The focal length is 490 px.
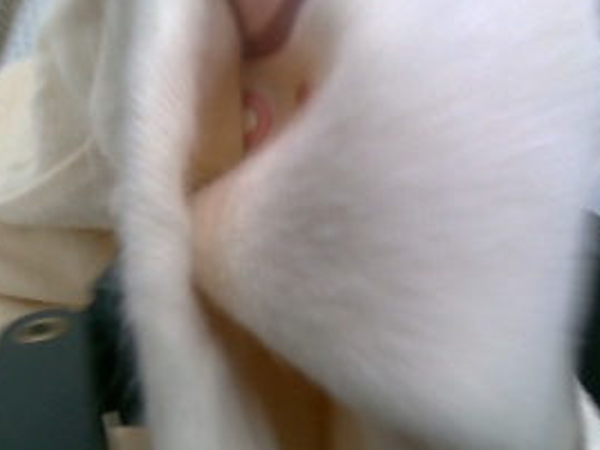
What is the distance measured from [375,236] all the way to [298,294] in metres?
0.016

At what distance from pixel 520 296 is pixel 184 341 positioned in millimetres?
55

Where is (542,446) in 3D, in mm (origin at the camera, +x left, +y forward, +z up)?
(-39, 75, -35)

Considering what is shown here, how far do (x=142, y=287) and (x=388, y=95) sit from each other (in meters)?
0.052

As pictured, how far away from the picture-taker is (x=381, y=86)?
8.0cm

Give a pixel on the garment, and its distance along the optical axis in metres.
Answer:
[406,233], 0.079 metres

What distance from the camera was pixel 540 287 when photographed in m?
0.076

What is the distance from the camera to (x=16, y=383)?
7.0cm

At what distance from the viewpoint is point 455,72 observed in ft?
0.256

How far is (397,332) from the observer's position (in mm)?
79

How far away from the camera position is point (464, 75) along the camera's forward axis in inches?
3.06

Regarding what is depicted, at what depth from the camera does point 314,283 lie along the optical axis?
0.083 m

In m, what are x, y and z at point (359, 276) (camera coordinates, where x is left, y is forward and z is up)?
(-0.010, 0.081, -0.009)

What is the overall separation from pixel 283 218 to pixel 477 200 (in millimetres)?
32

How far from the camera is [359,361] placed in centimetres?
8.0
